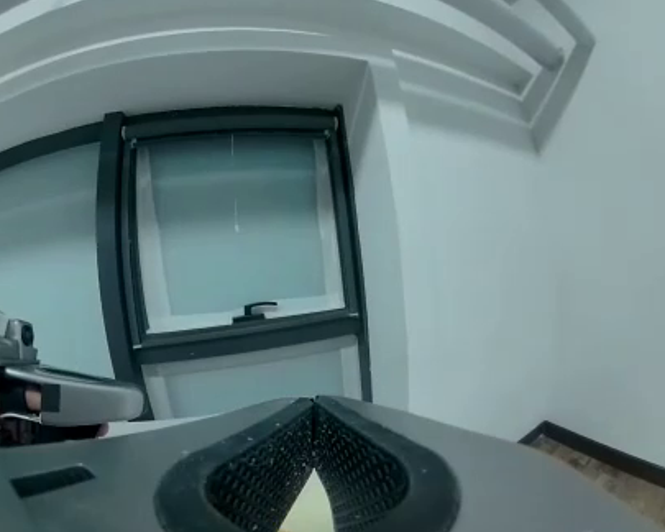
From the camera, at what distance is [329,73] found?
75.7cm

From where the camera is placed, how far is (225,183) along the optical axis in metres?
0.88

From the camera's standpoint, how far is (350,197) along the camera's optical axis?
963 mm

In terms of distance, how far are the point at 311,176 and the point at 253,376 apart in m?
0.84

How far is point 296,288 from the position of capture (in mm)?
959

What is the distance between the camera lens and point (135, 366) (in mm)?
675

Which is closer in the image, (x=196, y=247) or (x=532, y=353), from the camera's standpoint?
(x=196, y=247)

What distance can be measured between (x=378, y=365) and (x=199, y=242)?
2.661 ft

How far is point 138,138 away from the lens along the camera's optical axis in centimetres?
71.1

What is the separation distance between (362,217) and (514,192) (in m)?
0.74

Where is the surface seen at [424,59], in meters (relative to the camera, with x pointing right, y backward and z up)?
(0.401, -0.872, 0.881)

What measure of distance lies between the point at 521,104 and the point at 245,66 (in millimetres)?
1432

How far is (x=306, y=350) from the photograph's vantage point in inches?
37.87

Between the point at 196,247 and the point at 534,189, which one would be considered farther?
the point at 534,189

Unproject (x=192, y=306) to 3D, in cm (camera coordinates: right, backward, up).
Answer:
(-51.7, -83.0, -14.6)

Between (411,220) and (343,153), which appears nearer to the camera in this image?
(411,220)

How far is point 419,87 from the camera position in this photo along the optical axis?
32.97 inches
